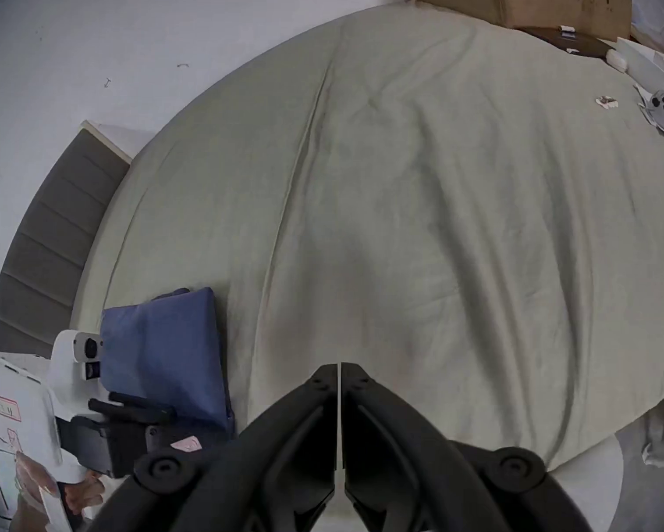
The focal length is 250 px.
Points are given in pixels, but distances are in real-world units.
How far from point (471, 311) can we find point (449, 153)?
134mm

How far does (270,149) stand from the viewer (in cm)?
29.5

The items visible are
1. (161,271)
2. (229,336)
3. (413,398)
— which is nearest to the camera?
(413,398)

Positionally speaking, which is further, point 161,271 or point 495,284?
point 161,271

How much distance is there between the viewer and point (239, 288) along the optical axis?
0.710 feet

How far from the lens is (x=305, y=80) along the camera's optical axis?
0.370m

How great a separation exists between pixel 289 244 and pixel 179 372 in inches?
5.82

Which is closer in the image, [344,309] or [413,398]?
[413,398]

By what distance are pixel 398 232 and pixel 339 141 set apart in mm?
136

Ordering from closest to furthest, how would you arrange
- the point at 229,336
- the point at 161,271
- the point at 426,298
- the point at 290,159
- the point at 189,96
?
the point at 426,298, the point at 229,336, the point at 290,159, the point at 161,271, the point at 189,96

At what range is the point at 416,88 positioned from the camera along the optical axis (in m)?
0.240

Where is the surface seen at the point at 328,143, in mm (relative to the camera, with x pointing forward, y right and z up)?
(250, -4, 133)

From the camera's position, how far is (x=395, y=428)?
0.060 meters

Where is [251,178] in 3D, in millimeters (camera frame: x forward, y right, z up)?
(284, -99, 106)

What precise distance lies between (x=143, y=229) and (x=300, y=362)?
1.430 ft

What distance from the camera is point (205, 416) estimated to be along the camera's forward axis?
0.154m

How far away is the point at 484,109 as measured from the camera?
0.620 ft

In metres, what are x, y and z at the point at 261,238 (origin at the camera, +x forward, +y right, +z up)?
(0.230, -0.067, 0.026)

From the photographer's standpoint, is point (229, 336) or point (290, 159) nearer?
point (229, 336)

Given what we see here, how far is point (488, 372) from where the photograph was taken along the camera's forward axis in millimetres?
114

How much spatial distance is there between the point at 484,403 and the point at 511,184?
0.154m

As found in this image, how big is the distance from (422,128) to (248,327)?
9.50 inches

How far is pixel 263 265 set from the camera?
21.5 cm
